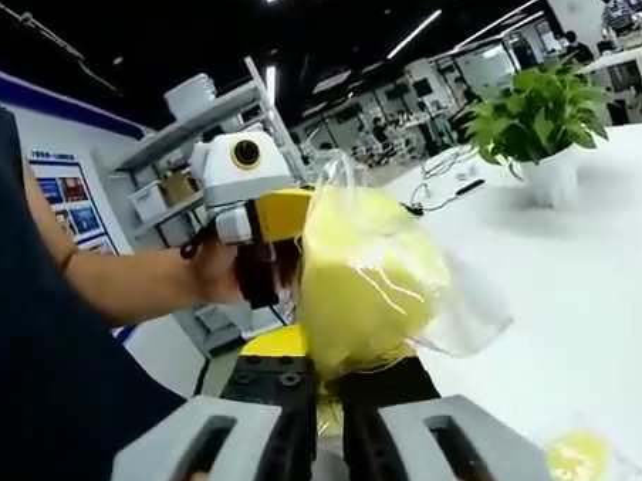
How much farther from the viewer is the point at (156, 122) than the point at (152, 149)? Reply in plain English.
Answer: The additional distance from the camera to the point at (156, 122), beyond the point at (152, 149), is 139 cm.
how far the point at (156, 122) from the point at (152, 149)
Reply in plain English.
Answer: The point at (156, 122) and the point at (152, 149) are 188 cm apart.
dist the point at (502, 207) to the point at (465, 67)? Reply in plain English.
Answer: The direct distance between the point at (502, 207) and the point at (465, 67) works out to 539 cm.
Could you estimate how far the point at (128, 148) is from the camera? Reply in plain English.
Answer: From where the picture was taken, the point at (128, 148) is about 262 cm away.
